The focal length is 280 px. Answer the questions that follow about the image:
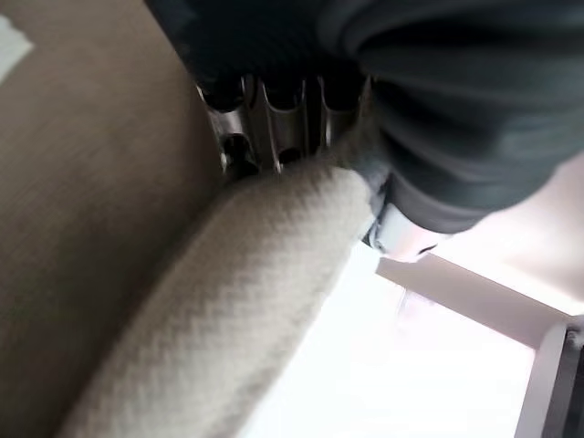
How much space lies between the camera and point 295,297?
0.089 meters

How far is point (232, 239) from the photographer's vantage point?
3.62 inches

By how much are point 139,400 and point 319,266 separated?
0.061 meters

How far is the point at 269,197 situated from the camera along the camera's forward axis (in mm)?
98

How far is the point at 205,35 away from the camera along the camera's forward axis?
0.084 meters

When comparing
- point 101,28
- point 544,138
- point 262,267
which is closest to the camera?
point 544,138

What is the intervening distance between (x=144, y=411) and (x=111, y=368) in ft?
0.057

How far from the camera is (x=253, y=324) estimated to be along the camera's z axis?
8.3 centimetres

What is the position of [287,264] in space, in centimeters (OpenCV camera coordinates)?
(-0.3, 0.9, 8.8)

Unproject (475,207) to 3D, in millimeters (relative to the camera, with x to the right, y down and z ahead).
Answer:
(49, -8, 79)

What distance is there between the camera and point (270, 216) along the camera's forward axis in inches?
3.64

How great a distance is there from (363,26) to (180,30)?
5.6cm

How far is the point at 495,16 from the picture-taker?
4.5 cm

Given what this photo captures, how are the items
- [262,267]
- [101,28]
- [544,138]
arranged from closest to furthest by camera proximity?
[544,138] → [262,267] → [101,28]

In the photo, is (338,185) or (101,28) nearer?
(338,185)

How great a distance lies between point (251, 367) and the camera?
8.3cm

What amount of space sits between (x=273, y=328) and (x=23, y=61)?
8.27 inches

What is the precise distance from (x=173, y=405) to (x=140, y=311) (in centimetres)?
3.2

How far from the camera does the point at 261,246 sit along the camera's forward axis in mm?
88

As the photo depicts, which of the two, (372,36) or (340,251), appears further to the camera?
(340,251)

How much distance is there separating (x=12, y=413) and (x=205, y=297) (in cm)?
11.3

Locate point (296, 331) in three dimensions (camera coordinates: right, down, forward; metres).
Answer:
(-0.001, 0.030, 0.090)
